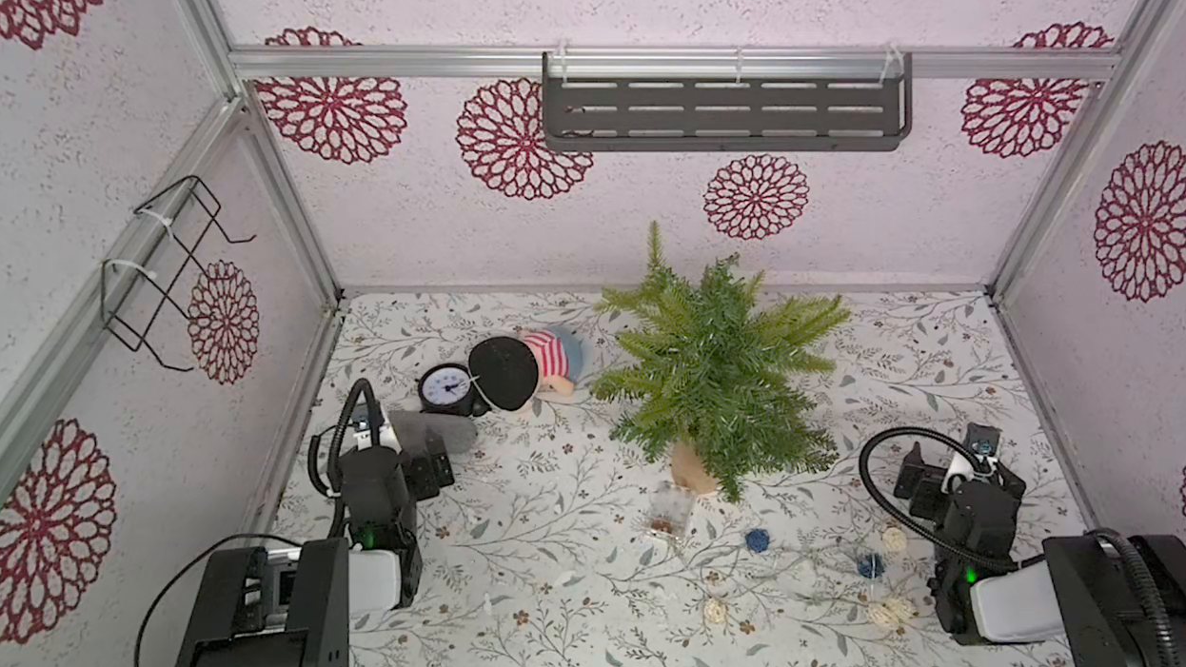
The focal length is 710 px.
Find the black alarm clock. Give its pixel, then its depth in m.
(443, 387), 1.077 m
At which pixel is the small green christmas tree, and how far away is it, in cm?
(719, 371), 75.8 cm
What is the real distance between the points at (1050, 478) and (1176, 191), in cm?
40.7
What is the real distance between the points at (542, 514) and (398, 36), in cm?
66.5
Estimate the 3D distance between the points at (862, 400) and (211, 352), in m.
0.934
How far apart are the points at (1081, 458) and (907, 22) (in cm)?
69.3
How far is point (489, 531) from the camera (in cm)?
95.5
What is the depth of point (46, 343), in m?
0.672
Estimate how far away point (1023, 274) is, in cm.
122.9
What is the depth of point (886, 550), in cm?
93.4
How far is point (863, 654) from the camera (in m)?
0.852
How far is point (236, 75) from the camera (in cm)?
94.1
